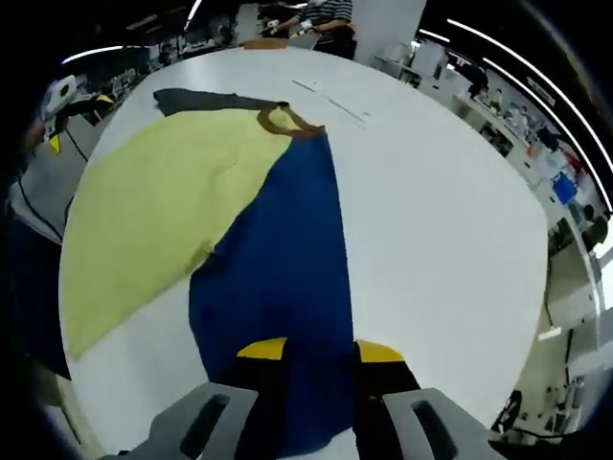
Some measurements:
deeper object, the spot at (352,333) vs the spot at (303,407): the spot at (352,333)
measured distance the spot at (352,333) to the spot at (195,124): 36.3 cm
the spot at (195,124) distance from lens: 24.6 cm
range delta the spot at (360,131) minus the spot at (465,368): 15.5 cm
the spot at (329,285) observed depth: 15.3 cm
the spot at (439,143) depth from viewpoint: 33.1 cm
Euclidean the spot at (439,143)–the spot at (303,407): 47.7 cm
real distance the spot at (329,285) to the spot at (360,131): 25.6 cm
